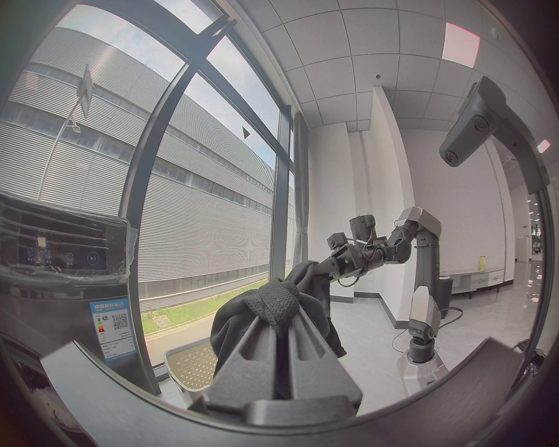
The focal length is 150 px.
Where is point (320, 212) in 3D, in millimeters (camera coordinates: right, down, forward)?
(626, -160, 2252)

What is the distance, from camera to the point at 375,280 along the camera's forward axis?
196.0cm

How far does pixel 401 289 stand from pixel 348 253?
58.55 inches

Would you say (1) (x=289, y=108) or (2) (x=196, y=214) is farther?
(1) (x=289, y=108)

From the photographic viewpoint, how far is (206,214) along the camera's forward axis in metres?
0.924

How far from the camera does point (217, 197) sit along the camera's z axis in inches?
40.18

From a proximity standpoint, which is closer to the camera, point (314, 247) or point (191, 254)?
point (191, 254)

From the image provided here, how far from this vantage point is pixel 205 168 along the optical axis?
91.4 cm

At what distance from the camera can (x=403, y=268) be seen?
1185 mm

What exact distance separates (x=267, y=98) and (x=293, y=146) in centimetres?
78.8

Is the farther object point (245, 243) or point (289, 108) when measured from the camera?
point (289, 108)

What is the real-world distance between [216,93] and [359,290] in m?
2.947

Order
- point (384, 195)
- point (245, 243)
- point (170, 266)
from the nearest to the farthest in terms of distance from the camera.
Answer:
point (170, 266) → point (245, 243) → point (384, 195)

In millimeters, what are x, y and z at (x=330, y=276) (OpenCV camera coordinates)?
(99, 102, 275)

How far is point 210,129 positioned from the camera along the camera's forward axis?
93.5 cm

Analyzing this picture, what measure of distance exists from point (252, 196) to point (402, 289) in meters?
1.710

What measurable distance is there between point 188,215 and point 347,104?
2.692 meters

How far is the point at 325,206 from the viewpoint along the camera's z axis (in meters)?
2.239

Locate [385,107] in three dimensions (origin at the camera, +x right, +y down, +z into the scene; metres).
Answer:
(1.361, -1.493, 1.391)

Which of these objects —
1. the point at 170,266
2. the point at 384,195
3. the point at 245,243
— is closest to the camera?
the point at 170,266

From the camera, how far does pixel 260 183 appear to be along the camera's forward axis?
61.08 inches

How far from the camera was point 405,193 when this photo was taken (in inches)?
48.76

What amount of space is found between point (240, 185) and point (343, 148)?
6.478ft
